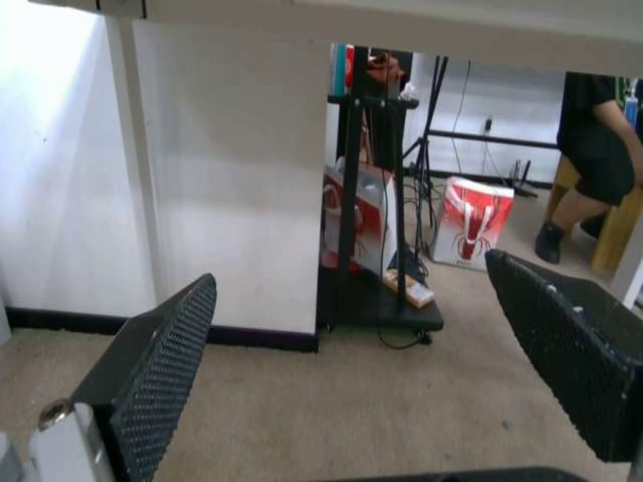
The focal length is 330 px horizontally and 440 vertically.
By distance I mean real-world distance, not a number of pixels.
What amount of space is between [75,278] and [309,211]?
0.70m

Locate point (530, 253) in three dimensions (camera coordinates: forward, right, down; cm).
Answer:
(175.9, 111.8, 2.7)

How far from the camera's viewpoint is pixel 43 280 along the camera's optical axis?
92.7cm

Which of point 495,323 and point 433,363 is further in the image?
point 495,323

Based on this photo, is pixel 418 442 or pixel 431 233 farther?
pixel 431 233

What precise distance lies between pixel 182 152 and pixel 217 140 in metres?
0.10

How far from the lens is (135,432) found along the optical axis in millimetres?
71

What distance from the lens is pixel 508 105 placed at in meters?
2.77

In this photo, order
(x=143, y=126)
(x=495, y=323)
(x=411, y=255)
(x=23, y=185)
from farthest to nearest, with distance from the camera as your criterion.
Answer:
(x=411, y=255) → (x=495, y=323) → (x=23, y=185) → (x=143, y=126)

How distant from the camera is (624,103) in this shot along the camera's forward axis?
1.57m

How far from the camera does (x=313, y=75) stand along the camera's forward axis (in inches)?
30.24

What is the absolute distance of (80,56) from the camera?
0.74 metres

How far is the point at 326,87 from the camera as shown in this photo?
776mm

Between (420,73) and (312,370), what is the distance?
2272mm

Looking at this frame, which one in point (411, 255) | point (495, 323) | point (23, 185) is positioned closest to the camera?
point (23, 185)

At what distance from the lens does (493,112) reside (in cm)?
279.4

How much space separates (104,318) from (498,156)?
2.99 m

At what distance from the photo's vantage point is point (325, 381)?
907 mm

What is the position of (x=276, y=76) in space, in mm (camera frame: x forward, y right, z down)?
(766, -112, -301)

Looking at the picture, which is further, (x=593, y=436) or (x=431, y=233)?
(x=431, y=233)

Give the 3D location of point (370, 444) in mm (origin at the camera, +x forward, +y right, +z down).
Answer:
(771, 111, 351)

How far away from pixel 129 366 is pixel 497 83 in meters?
3.21

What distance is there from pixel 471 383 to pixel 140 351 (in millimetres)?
1041
